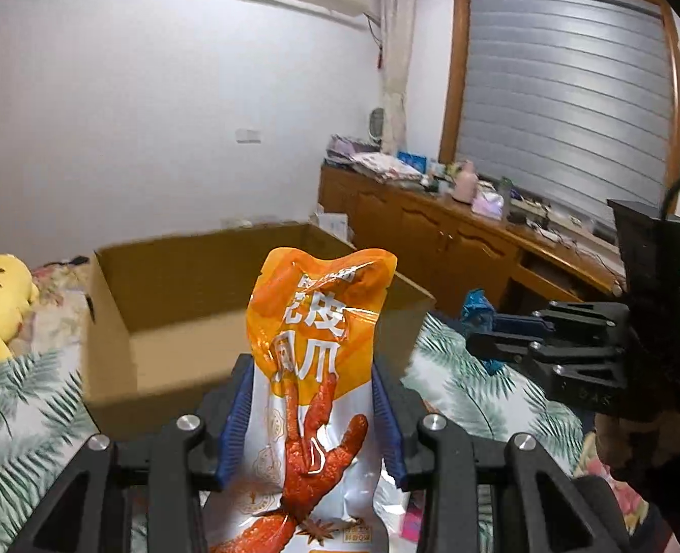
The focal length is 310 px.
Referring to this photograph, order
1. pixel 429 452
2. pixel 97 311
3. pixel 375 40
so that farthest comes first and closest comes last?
pixel 375 40, pixel 97 311, pixel 429 452

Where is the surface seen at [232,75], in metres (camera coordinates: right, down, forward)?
(-0.643, -1.266, 1.572)

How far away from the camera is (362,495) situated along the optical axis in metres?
0.09

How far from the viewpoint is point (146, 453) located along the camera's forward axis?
0.202ft

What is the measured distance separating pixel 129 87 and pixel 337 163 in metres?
1.51

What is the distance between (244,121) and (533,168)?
5.900 ft

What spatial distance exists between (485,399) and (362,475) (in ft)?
1.08

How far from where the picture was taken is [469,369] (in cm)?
40.5

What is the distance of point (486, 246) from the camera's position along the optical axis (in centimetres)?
135.0

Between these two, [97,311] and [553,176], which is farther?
[553,176]

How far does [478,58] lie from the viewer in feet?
4.99

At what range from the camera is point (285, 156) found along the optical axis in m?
2.09

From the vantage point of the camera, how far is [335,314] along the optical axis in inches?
5.21

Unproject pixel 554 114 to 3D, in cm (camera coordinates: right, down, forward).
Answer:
(122.7, -90.5, 127.0)

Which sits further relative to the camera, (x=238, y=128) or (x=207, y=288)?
(x=238, y=128)

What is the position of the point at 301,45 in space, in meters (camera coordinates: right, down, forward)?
(-0.230, -1.599, 1.718)

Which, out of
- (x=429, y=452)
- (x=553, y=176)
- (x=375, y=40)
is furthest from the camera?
(x=375, y=40)

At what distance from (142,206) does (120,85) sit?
0.78 metres

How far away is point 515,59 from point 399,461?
84.55 inches

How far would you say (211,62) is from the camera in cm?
145.0

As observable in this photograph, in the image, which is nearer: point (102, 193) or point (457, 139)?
point (102, 193)

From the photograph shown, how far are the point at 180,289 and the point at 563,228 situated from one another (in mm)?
1737

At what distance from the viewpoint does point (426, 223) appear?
161.9 cm
